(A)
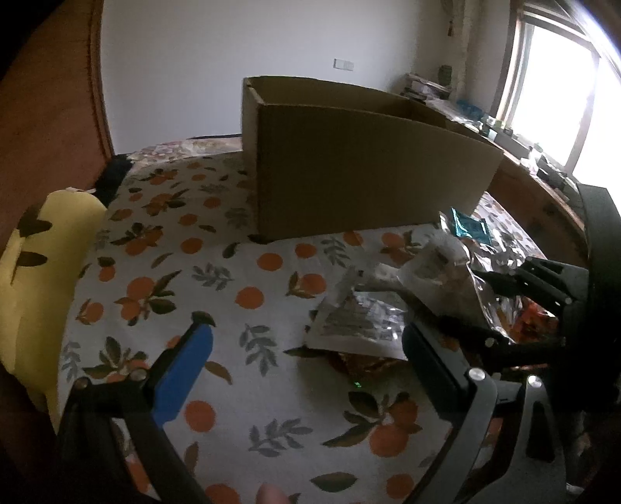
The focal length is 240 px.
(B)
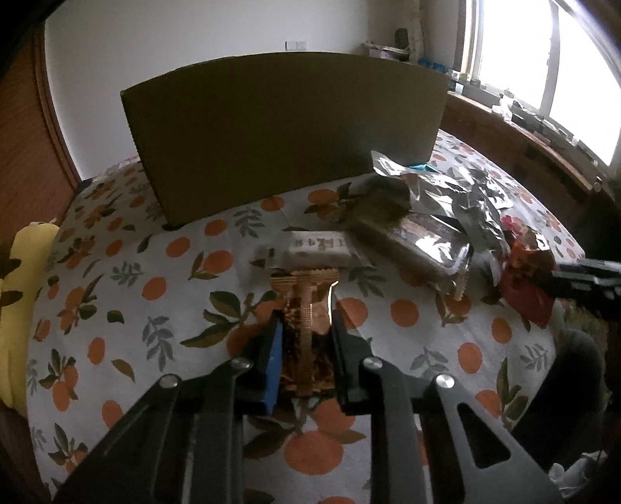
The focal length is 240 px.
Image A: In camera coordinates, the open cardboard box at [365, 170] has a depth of 18.6 centimetres.
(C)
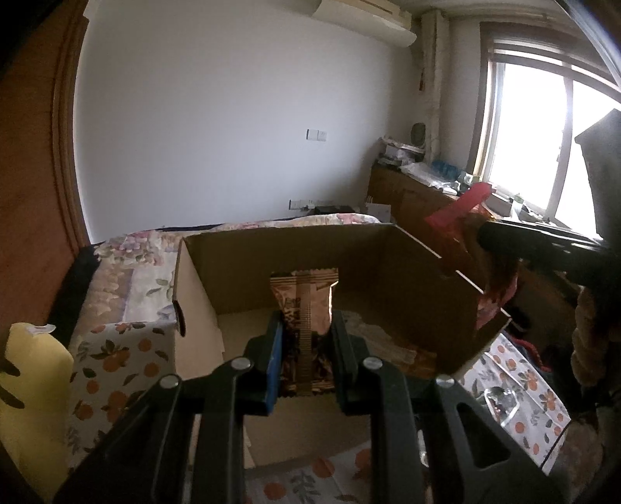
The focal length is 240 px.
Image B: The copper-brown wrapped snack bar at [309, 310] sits 11.0 centimetres from the camera.
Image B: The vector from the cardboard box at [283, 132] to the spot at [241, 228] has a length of 8.2 centimetres.
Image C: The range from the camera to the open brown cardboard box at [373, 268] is 38.5 centimetres.
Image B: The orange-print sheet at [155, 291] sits 14.1 centimetres from the camera.
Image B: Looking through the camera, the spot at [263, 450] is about 8.4 centimetres away.
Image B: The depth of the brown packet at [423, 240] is 14.7 centimetres.
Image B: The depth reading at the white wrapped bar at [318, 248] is 14.7 centimetres.
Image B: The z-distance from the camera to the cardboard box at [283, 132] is 16.3 centimetres.
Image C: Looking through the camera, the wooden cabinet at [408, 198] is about 173.2 centimetres away.
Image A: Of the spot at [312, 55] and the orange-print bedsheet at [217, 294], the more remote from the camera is the spot at [312, 55].
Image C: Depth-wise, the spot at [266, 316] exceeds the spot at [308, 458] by 16.1 centimetres.
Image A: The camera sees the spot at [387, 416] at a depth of 12.3 centimetres.
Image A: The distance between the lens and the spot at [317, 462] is 10.0 centimetres.
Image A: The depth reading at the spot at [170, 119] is 140.8 centimetres.
